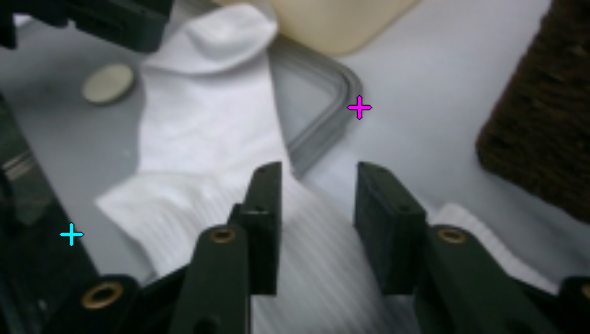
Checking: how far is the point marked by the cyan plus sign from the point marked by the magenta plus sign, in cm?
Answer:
16 centimetres.
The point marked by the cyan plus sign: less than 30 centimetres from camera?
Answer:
Yes.
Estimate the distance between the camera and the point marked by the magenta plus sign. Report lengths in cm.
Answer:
17 centimetres.
